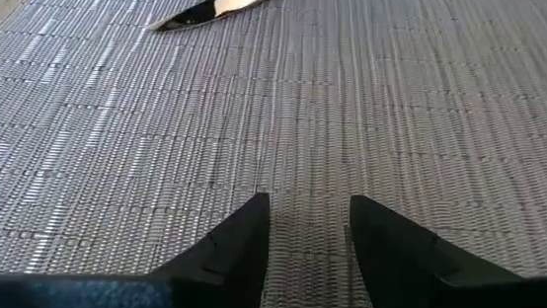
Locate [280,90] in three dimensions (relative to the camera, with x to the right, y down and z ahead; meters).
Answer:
(0.004, -0.032, 0.163)

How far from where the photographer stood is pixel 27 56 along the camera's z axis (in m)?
0.169

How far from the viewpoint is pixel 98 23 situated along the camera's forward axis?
187mm

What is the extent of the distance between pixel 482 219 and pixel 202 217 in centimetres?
11.2

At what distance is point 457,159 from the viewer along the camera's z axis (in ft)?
0.472

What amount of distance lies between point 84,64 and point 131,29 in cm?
3.5

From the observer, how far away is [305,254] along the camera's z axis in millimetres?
116

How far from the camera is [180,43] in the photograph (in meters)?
0.179

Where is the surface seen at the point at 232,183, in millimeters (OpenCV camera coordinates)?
(-17, 12, 132)

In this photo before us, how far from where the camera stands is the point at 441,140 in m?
0.149

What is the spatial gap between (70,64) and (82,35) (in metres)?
0.025

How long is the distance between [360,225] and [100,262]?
88 millimetres

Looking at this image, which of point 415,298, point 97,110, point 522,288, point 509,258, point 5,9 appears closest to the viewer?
point 522,288

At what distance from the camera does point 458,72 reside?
6.95 inches

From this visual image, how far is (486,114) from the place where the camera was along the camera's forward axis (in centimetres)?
16.0

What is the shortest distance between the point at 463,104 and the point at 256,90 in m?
0.107

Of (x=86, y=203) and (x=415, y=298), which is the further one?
(x=86, y=203)

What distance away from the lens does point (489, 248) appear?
0.120 meters

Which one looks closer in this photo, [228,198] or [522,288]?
[522,288]

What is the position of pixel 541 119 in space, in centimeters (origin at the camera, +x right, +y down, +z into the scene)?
(13.7, -1.7, 15.9)

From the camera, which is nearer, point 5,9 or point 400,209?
point 400,209

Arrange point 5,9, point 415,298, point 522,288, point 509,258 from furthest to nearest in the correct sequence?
point 5,9, point 509,258, point 415,298, point 522,288

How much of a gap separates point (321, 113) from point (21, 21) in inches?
7.10
